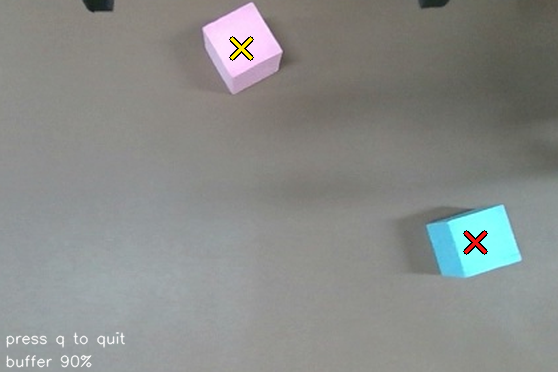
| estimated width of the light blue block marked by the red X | 0.08 m |
